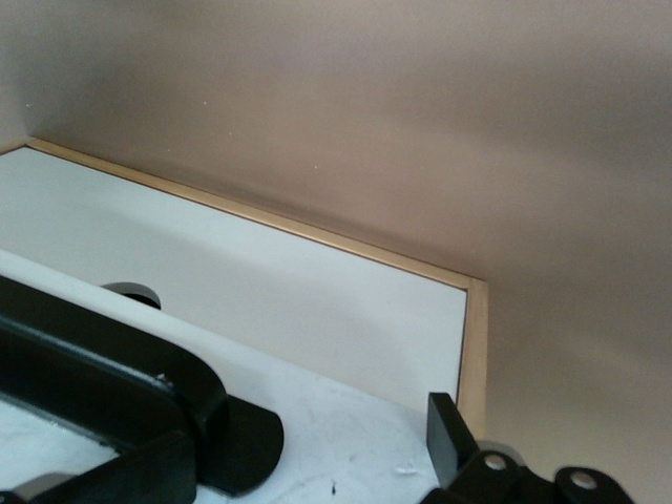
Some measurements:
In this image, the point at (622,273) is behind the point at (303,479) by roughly 0.078 meters.
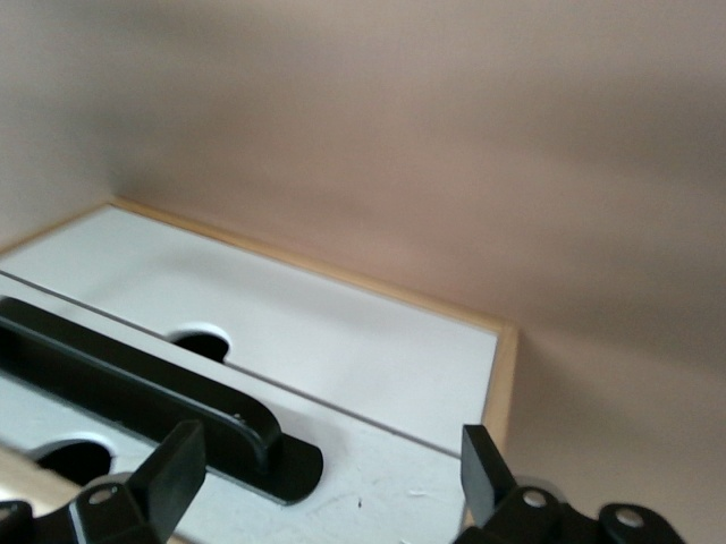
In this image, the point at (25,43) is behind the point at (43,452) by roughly 0.113 meters.
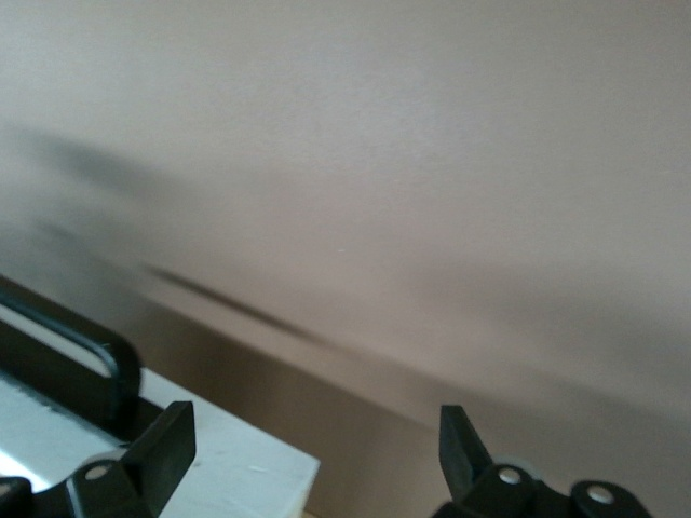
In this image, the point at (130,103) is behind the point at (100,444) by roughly 0.158 meters.
